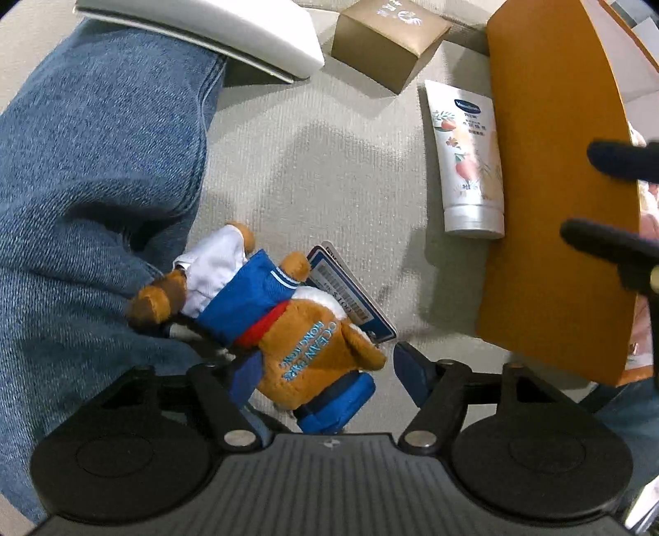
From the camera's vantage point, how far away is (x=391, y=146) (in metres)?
0.16

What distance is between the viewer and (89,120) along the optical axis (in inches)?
3.13

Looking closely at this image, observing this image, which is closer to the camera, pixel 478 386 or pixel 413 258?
pixel 478 386

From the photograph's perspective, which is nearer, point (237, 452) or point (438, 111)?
point (237, 452)

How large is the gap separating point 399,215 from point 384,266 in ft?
0.10

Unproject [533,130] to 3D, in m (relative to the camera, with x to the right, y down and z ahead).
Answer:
(0.111, -0.084, 0.131)

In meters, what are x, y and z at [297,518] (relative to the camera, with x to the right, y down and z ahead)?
(-0.006, 0.039, 0.040)

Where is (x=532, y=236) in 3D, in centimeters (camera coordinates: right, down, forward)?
(10.2, -2.3, 13.4)

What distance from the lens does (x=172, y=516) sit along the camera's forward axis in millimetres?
37

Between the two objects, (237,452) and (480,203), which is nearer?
(237,452)

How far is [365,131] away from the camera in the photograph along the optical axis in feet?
0.53

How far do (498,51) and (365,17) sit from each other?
109mm

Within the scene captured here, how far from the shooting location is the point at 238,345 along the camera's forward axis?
0.13m

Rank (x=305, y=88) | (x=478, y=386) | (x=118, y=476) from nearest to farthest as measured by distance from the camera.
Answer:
(x=118, y=476), (x=478, y=386), (x=305, y=88)

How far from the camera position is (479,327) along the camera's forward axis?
172mm

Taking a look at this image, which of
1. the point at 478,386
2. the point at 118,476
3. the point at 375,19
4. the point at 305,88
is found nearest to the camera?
the point at 118,476

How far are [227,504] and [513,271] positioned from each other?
16.4 centimetres

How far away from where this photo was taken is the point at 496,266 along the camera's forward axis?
0.16 meters

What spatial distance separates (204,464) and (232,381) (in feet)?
0.14

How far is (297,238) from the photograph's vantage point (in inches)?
6.17

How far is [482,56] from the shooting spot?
17.0cm

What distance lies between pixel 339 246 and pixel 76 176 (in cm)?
12.7

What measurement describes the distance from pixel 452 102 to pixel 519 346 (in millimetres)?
148
